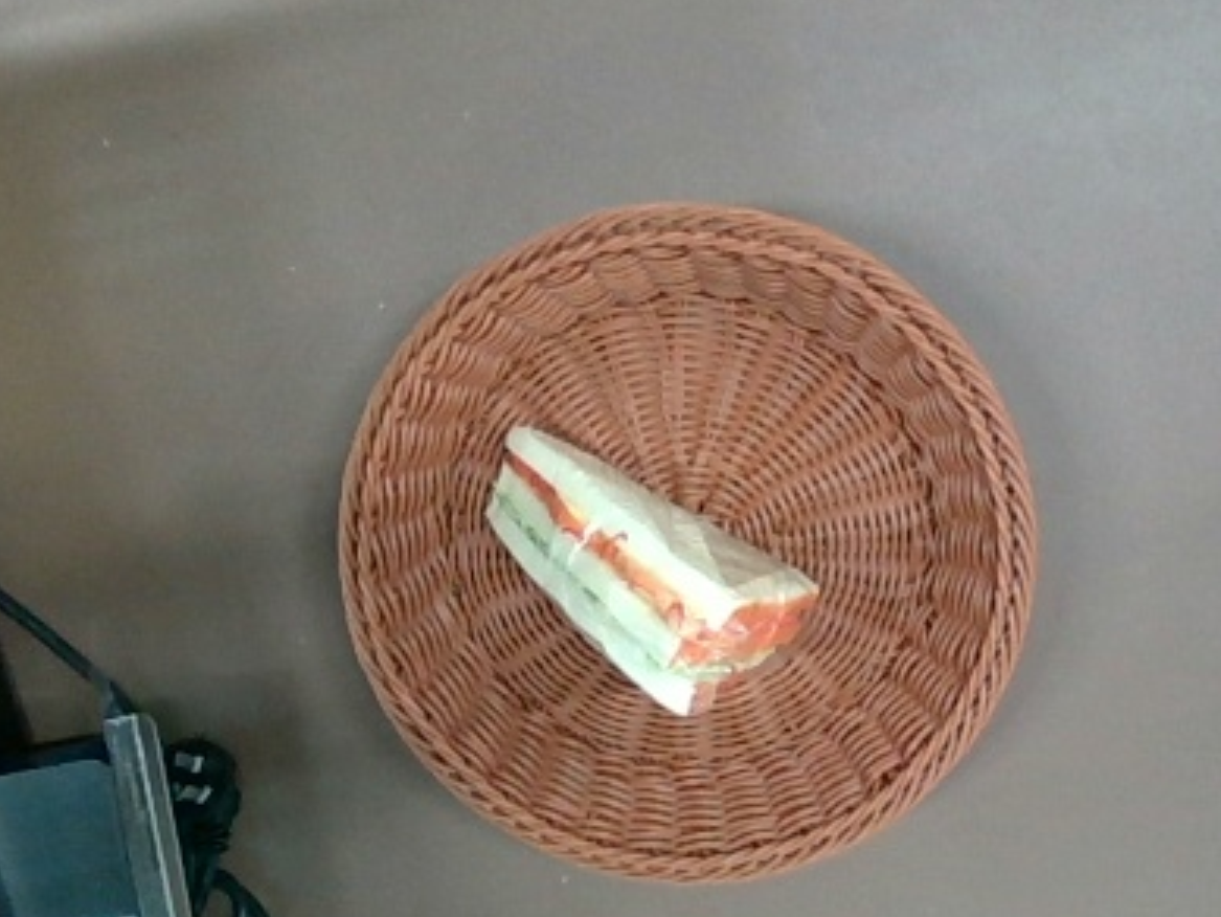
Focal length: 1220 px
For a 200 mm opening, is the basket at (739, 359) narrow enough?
No
